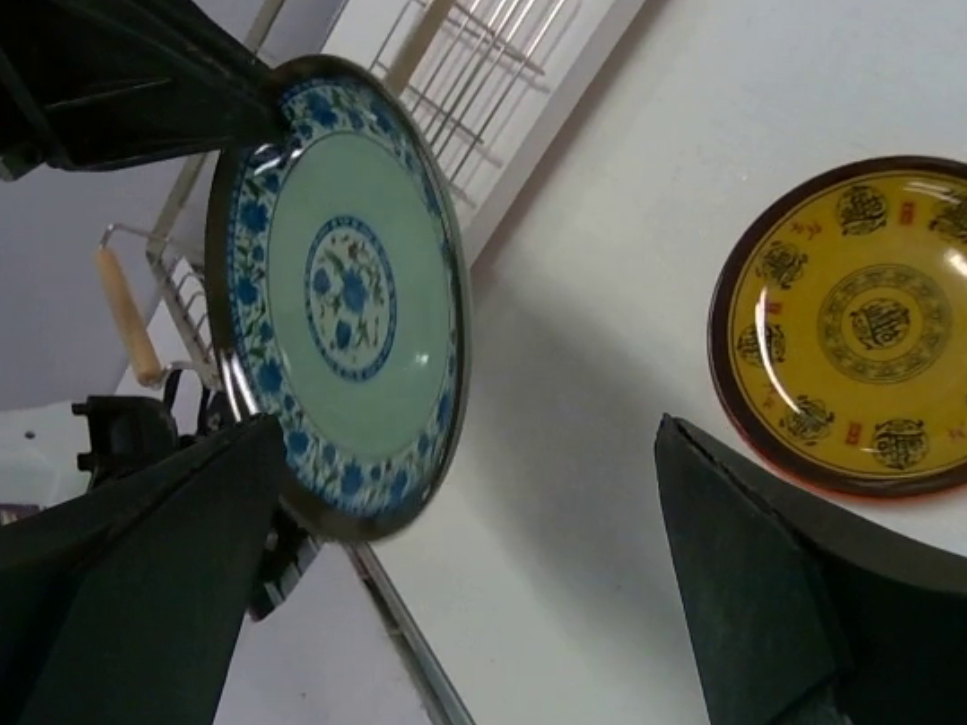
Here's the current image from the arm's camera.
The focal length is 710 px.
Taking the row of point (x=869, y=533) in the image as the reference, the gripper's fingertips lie above it.
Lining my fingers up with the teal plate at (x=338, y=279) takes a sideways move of 0.046 m to the left.
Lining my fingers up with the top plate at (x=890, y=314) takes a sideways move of 0.180 m to the right.
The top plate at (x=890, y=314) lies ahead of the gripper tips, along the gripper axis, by 0.129 m.
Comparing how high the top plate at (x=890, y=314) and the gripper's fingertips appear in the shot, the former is higher.
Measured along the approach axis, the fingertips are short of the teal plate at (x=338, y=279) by 0.078 m.
